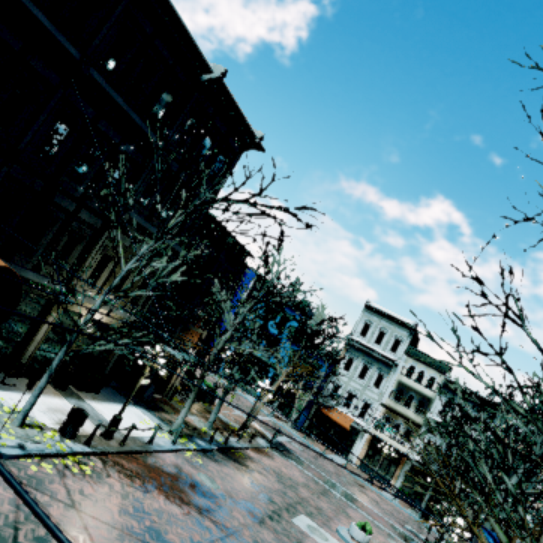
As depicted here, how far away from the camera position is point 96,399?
20.9m

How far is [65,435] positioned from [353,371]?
37613 millimetres

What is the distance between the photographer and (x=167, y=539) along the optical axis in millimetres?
13970

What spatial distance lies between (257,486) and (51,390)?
34.8ft

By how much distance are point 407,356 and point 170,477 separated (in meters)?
34.7

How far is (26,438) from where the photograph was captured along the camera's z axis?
13.9 metres

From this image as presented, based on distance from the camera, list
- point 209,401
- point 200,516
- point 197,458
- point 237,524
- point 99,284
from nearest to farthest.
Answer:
1. point 200,516
2. point 237,524
3. point 99,284
4. point 197,458
5. point 209,401

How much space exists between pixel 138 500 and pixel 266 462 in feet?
49.2

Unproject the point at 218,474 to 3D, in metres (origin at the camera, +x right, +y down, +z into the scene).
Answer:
(-2.41, 8.60, 21.84)

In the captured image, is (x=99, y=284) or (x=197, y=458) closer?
(x=99, y=284)

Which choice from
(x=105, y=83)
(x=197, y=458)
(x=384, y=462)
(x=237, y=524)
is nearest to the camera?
(x=105, y=83)

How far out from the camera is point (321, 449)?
45.7 metres

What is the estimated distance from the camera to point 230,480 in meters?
22.1

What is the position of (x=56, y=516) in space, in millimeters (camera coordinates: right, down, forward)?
(-5102, 5674, 11715)

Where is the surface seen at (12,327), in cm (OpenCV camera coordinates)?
(-936, 197, 1701)

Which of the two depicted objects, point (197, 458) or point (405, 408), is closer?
point (197, 458)

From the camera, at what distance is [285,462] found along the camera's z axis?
105ft

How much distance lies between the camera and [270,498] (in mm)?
23140

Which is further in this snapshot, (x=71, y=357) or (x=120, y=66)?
(x=71, y=357)

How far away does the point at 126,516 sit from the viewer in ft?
45.1

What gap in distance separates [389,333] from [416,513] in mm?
15210

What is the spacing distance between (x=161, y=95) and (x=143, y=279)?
8355mm

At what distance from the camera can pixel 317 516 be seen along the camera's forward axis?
24.9 m
